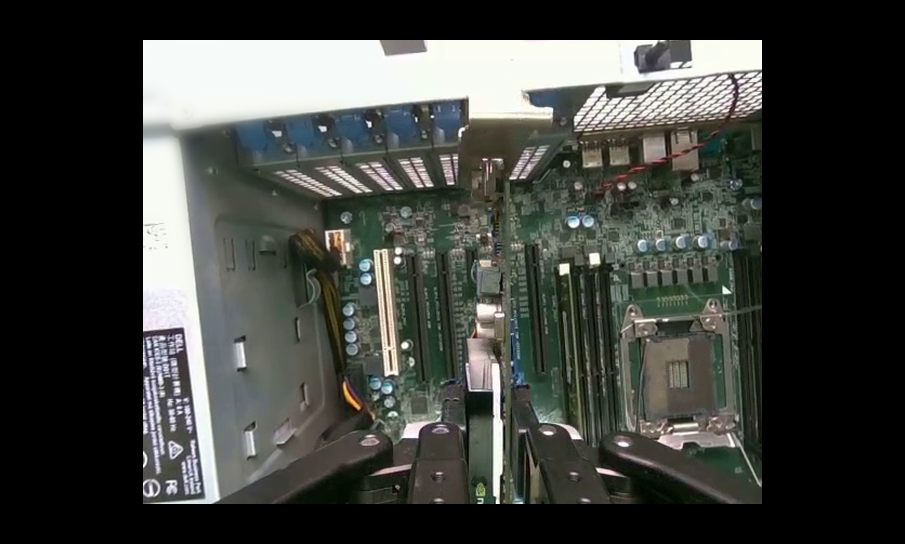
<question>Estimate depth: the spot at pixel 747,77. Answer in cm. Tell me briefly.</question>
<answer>About 18.9 centimetres.</answer>
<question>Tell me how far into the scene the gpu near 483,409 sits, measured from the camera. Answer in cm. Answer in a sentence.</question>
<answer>I'd say 13.4 centimetres.</answer>
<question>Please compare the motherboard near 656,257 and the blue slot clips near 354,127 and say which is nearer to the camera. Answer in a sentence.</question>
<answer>The blue slot clips sit closer.</answer>
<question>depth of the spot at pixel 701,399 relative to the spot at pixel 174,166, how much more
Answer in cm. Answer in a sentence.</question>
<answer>Depth difference is 13.3 centimetres.</answer>
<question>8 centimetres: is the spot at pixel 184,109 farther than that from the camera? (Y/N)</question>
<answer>Y</answer>
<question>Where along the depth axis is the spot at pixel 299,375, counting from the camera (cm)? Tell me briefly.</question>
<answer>Around 24.2 centimetres.</answer>
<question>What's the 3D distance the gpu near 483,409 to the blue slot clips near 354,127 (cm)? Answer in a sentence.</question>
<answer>The distance is about 12.2 centimetres.</answer>
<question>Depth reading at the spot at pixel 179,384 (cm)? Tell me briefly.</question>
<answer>Looks like 15.7 centimetres.</answer>
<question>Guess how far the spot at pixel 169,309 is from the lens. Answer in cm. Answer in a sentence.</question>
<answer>Its depth is about 15.6 centimetres.</answer>
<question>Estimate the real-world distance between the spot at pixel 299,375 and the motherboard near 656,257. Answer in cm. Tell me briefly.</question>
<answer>Somewhere around 24.2 centimetres.</answer>
